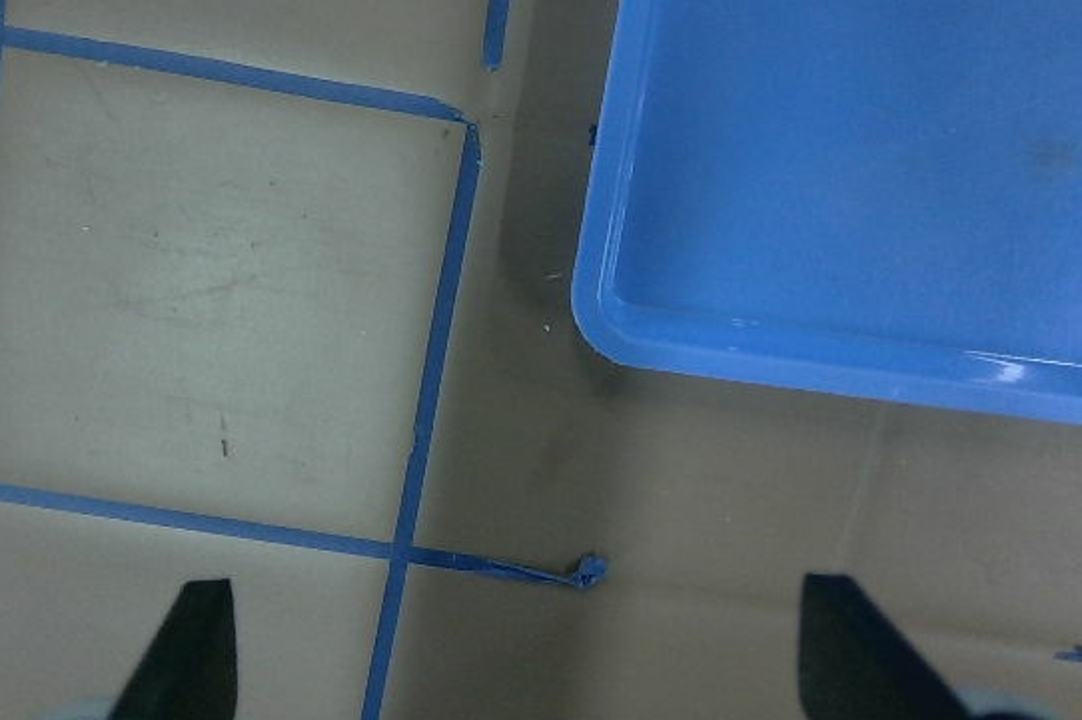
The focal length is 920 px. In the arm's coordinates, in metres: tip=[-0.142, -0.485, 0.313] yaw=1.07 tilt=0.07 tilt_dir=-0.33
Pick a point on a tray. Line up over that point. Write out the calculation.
Tray: pixel (865, 132)
Where the gripper would land: (466, 257)
Offset right in the image ≈ 0.200 m
Offset up in the image ≈ 0.060 m
Image right, in the arm's axes = (cos(yaw), sin(yaw)) = (cos(1.07), sin(1.07)) = (0.480, 0.877)
Image up, in the arm's axes = (-sin(yaw), cos(yaw)) = (-0.877, 0.480)
Move = offset right × image right + offset up × image up = 0.200 × (0.480, 0.877) + 0.060 × (-0.877, 0.480) = (0.043, 0.204) m
Goal = tip + move = (-0.142, -0.485) + (0.043, 0.204) = (-0.099, -0.281) m
Distance to move = √(0.043² + 0.204²) = 0.208 m
Lined up before the move (within 0.02 m)? 0.208 ≥ 0.02, so no
